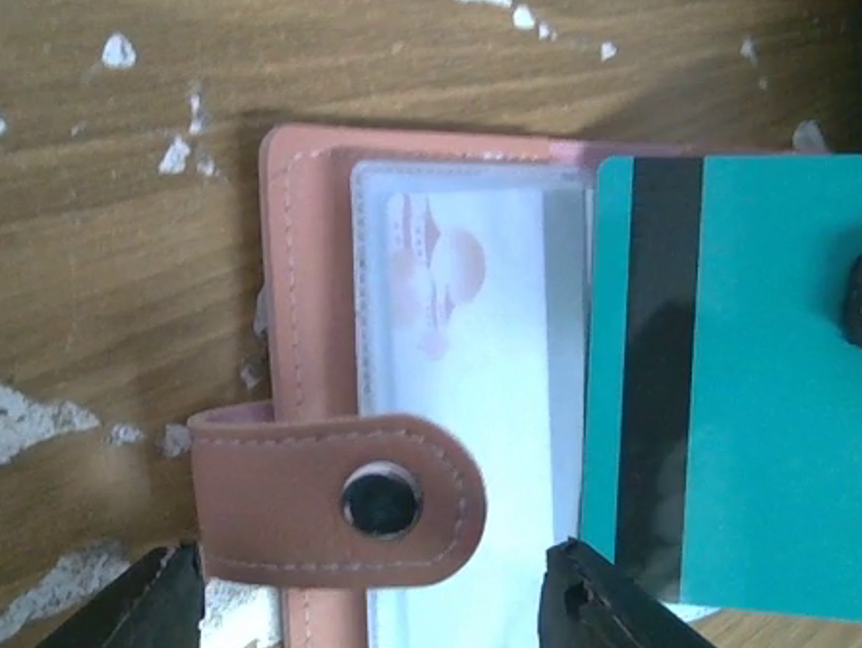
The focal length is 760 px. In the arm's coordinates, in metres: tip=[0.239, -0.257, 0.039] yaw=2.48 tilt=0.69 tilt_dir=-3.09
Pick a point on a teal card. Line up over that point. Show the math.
Teal card: pixel (774, 391)
Going straight down, the gripper lands at: (370, 593)
Gap right in the picture ≈ 0.087 m
Gap up in the picture ≈ 0.020 m
Picture right, in the arm's axes = (cos(yaw), sin(yaw)) = (cos(2.48), sin(2.48)) = (-0.789, 0.614)
Picture up, in the arm's axes = (-sin(yaw), cos(yaw)) = (-0.614, -0.789)
Move = gap right · picture right + gap up · picture up = 0.087 · (-0.789, 0.614) + 0.020 · (-0.614, -0.789) = (-0.081, 0.038) m
Goal = tip + move = (0.239, -0.257) + (-0.081, 0.038) = (0.158, -0.219) m
Length of the move = √((-0.081)² + 0.038²) = 0.089 m
Lined up before the move (within 0.02 m)? 0.089 ≥ 0.02, so no
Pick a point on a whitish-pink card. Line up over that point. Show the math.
Whitish-pink card: pixel (455, 294)
Going straight down, the gripper lands at: (370, 593)
Gap right in the picture ≈ 0.028 m
Gap up in the picture ≈ 0.039 m
Picture right, in the arm's axes = (cos(yaw), sin(yaw)) = (cos(2.48), sin(2.48)) = (-0.789, 0.614)
Picture up, in the arm's axes = (-sin(yaw), cos(yaw)) = (-0.614, -0.789)
Move = gap right · picture right + gap up · picture up = 0.028 · (-0.789, 0.614) + 0.039 · (-0.614, -0.789) = (-0.046, -0.014) m
Goal = tip + move = (0.239, -0.257) + (-0.046, -0.014) = (0.193, -0.271) m
Length of the move = √((-0.046)² + (-0.014)²) = 0.048 m
Lined up before the move (within 0.02 m)? 0.048 ≥ 0.02, so no
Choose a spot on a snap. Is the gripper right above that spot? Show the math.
Snap: pixel (383, 503)
Going straight down, the gripper lands at: (370, 593)
Gap right in the picture ≈ 0.001 m
Gap up in the picture ≈ 0.012 m
Picture right, in the arm's axes = (cos(yaw), sin(yaw)) = (cos(2.48), sin(2.48)) = (-0.789, 0.614)
Picture up, in the arm's axes = (-sin(yaw), cos(yaw)) = (-0.614, -0.789)
Move = gap right · picture right + gap up · picture up = 0.001 · (-0.789, 0.614) + 0.012 · (-0.614, -0.789) = (-0.008, -0.009) m
Goal = tip + move = (0.239, -0.257) + (-0.008, -0.009) = (0.231, -0.266) m
Length of the move = √((-0.008)² + (-0.009)²) = 0.012 m
Lined up (within 0.02 m)? 0.012 < 0.02, so yes
